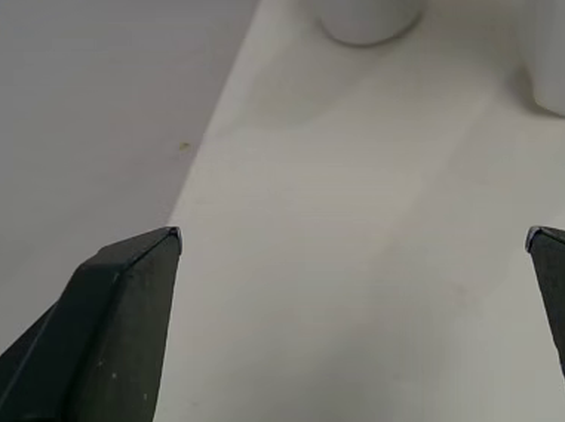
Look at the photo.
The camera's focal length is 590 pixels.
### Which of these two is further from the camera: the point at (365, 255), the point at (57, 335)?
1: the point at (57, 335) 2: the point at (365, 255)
2: the point at (365, 255)

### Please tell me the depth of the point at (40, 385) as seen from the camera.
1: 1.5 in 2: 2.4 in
2: 2.4 in

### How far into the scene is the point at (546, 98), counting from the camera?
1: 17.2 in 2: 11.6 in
2: 11.6 in

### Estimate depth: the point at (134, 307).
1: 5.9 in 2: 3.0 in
2: 3.0 in

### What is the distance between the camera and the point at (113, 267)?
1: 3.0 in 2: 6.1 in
1: 3.0 in

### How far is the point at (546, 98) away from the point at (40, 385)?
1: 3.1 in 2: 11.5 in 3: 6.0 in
2: 11.5 in

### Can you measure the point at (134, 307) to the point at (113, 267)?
0.2 in

